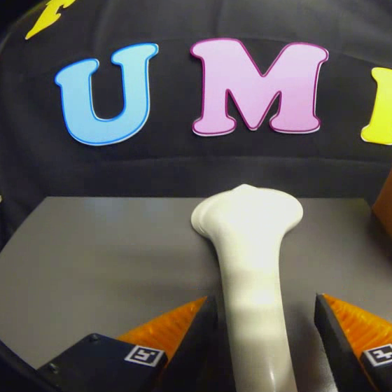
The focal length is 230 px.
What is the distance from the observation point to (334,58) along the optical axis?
471 millimetres

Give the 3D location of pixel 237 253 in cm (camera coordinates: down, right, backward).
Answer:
(5.3, 3.2, -17.6)

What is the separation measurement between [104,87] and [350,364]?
0.754m

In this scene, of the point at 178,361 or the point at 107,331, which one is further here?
the point at 107,331

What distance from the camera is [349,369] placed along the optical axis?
0.163 ft

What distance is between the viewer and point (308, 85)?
53.9 cm

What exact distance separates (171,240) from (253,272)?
120mm

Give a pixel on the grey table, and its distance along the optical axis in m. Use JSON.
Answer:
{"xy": [95, 265], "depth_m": 0.235}

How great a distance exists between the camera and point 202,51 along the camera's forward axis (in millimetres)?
505

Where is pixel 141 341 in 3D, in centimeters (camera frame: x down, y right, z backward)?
(7.8, -3.4, -8.8)

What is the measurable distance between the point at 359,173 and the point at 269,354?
32.68 inches

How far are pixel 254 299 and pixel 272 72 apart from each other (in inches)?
25.12

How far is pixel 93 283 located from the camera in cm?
21.3

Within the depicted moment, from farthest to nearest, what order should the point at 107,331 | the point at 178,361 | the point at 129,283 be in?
the point at 129,283 → the point at 107,331 → the point at 178,361

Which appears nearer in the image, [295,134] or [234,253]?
[234,253]

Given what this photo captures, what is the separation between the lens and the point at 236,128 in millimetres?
638

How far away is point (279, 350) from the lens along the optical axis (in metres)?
0.101

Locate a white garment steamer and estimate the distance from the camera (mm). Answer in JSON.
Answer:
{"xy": [250, 251], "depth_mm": 175}

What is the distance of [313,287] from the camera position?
0.167 m
